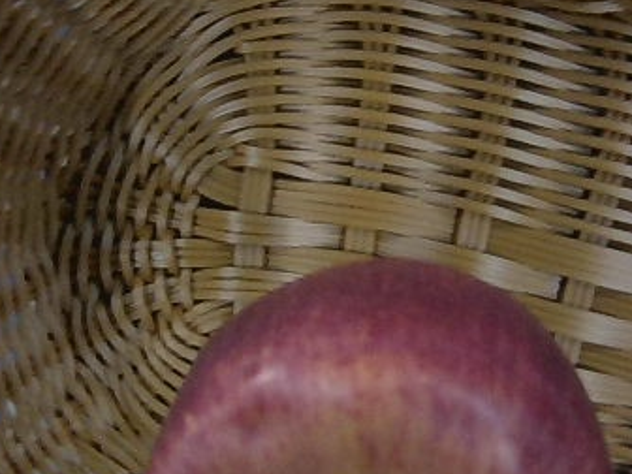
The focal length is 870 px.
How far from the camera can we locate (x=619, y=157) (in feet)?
0.803

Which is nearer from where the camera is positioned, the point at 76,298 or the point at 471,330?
the point at 471,330

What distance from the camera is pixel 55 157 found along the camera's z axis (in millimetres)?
240

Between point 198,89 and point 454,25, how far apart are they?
7.4cm

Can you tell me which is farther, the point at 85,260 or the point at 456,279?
the point at 85,260

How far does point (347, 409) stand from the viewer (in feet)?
0.395

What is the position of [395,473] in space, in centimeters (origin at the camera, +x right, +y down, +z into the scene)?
(1.1, 3.2, 12.1)

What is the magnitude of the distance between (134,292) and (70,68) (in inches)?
2.56

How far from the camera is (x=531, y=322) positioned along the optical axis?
0.457 ft

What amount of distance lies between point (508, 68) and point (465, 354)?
0.138 meters

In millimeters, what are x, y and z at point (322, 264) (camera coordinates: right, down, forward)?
(2, 8, 248)

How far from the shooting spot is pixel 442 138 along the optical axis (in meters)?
0.245

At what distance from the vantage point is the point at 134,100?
0.245 metres

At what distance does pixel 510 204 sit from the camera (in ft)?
0.812

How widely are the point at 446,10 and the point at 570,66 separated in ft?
0.126

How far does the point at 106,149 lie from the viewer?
0.247 metres

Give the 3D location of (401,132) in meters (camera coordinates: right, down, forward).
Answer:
(0.024, -0.030, 0.247)

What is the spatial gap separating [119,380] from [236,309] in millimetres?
40

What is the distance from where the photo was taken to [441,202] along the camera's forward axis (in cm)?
24.6

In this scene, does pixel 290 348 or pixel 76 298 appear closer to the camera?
pixel 290 348

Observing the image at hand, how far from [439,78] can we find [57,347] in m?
0.131
